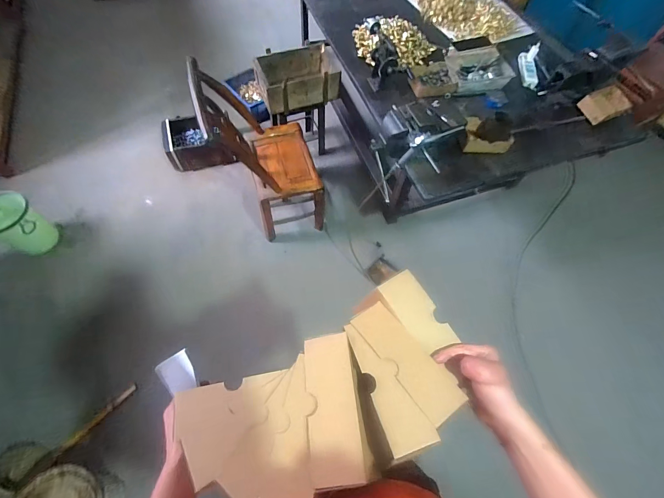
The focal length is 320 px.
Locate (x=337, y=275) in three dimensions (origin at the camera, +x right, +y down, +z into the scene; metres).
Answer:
(0.027, 0.136, 1.638)

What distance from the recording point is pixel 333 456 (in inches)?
13.92

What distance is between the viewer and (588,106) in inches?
52.37

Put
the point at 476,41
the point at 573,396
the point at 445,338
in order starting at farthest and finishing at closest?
the point at 573,396 → the point at 476,41 → the point at 445,338

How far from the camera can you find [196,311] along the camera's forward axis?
1599mm

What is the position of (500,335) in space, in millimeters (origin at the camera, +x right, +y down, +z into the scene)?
(876, 452, 1670)

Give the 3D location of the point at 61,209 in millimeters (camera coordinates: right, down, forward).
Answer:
(-1500, -220, 1778)

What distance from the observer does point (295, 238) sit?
167.0 cm

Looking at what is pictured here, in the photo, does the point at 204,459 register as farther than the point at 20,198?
No

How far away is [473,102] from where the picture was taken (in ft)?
4.094

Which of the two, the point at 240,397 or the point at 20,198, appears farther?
the point at 20,198

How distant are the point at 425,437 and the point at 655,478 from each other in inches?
78.98

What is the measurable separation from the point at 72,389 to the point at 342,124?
1.954 meters

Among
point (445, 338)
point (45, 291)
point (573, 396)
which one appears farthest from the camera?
point (573, 396)

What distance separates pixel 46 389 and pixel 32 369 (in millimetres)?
115

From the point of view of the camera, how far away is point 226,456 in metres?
0.376

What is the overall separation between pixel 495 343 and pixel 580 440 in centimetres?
66.5

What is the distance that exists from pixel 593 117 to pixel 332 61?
1185 millimetres

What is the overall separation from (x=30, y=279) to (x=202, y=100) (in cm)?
126.7

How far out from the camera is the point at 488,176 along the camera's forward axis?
120.0 cm

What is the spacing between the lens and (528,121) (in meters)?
1.273

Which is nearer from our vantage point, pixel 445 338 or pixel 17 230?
pixel 445 338

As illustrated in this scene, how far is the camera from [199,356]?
1.514 metres
